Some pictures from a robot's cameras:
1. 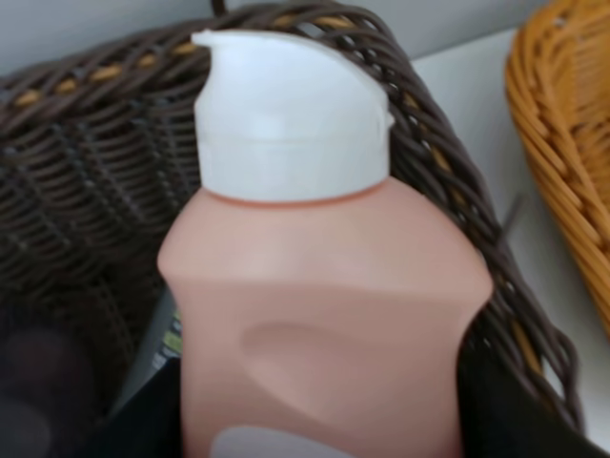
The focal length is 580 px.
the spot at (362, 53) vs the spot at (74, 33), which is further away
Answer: The spot at (74, 33)
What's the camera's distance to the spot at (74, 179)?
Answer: 200 millimetres
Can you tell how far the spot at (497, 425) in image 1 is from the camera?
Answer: 95 millimetres
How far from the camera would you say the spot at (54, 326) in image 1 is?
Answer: 230 millimetres
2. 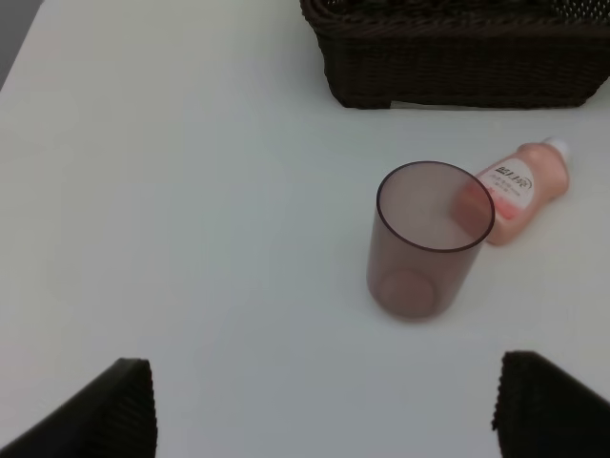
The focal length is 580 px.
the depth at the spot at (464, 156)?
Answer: 491 millimetres
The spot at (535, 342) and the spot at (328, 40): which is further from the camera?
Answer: The spot at (328, 40)
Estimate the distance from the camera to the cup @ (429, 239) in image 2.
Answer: 384 millimetres
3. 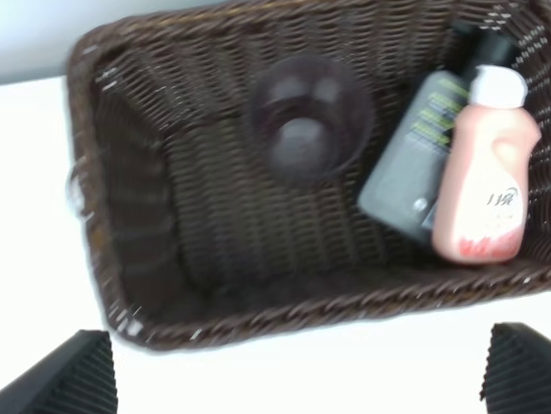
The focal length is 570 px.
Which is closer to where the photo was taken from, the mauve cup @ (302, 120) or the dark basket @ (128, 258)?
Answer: The dark basket
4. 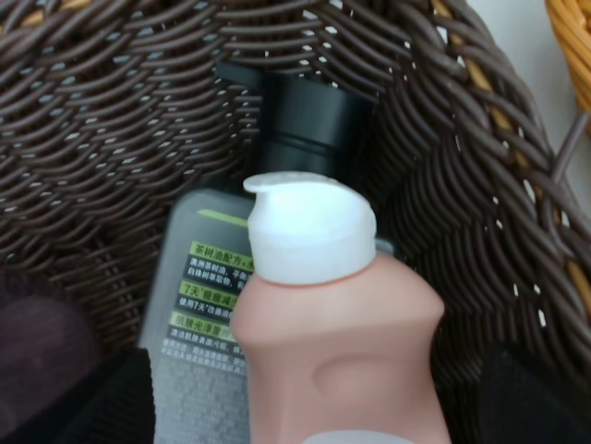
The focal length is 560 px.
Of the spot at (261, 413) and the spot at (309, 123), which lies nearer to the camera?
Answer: The spot at (261, 413)
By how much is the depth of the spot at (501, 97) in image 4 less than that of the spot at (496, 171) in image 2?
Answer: 302 millimetres
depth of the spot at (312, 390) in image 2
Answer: 362 millimetres
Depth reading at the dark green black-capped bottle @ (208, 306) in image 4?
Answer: 141 millimetres
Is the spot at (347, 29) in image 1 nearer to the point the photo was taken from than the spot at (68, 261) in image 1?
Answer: Yep
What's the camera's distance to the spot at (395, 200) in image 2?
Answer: 360 millimetres
